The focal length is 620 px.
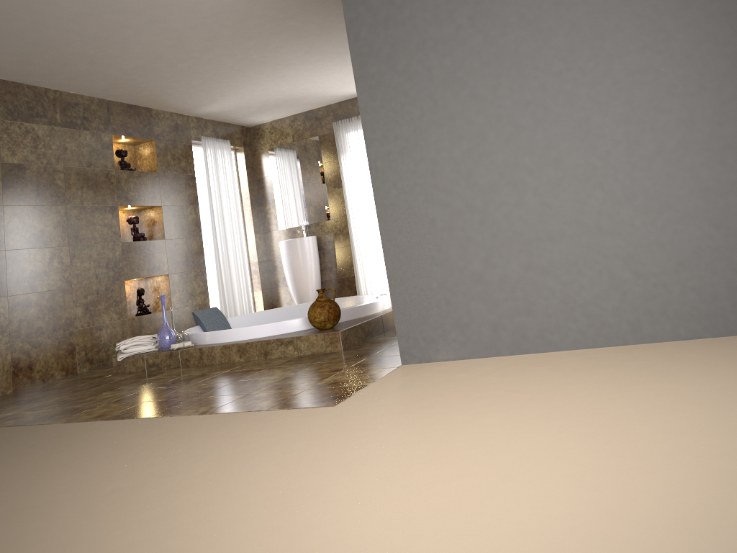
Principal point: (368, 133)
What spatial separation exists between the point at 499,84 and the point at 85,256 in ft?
14.0

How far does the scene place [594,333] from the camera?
279cm

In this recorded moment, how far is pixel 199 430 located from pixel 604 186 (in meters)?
2.03

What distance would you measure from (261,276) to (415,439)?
621 centimetres

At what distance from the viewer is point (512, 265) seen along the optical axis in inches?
117

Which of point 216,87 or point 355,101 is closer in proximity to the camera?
point 216,87

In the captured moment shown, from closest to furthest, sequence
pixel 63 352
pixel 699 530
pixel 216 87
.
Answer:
pixel 699 530, pixel 63 352, pixel 216 87

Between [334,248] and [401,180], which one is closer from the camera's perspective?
[401,180]

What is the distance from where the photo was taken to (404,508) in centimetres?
141

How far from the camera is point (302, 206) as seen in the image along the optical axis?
25.9 feet

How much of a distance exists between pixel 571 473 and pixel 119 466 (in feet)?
5.08

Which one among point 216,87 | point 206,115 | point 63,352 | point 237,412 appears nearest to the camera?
point 237,412

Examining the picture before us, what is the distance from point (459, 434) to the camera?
6.16 ft

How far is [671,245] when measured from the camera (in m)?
2.70

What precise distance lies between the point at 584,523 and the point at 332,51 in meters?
5.02

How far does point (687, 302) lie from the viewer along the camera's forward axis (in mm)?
2655

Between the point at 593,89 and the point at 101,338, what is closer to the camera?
the point at 593,89

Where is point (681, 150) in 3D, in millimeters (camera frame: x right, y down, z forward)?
(1371, 77, 2727)

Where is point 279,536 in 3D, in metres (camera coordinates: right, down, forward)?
(-0.20, 0.89, 1.37)

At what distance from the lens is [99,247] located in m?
5.73

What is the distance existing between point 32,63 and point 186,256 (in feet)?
8.75

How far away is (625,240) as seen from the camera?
2.78 m

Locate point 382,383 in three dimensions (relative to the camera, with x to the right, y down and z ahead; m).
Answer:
(0.06, 1.13, 2.80)
